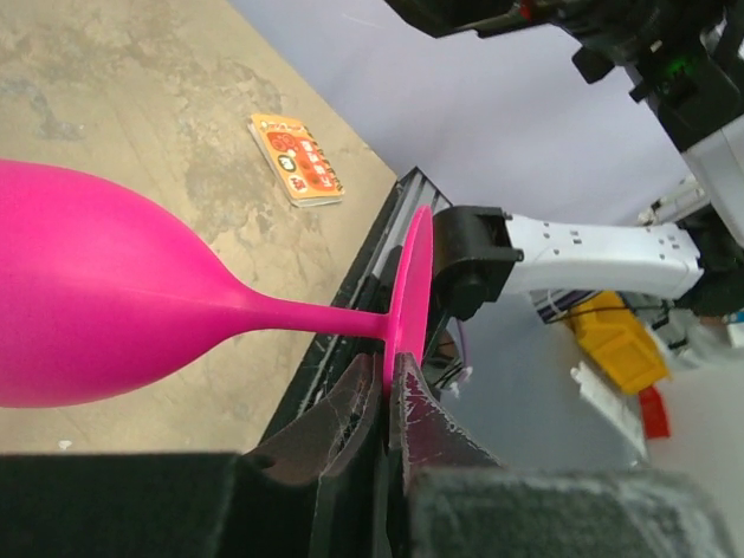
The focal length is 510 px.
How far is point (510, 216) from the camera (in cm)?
46.5
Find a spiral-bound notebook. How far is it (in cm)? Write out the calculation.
Position in the image: (290, 149)
Edge pixels: (270, 115), (323, 203)
Span in pixels = √((323 - 270)² + (203 - 115)²) = 103 px
Real span ≈ 11.4 cm
Distance = focal length · real span / span in pixels = 510 · 11.4 / 103 = 56.4 cm
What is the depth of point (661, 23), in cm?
28.9
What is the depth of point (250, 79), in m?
0.574
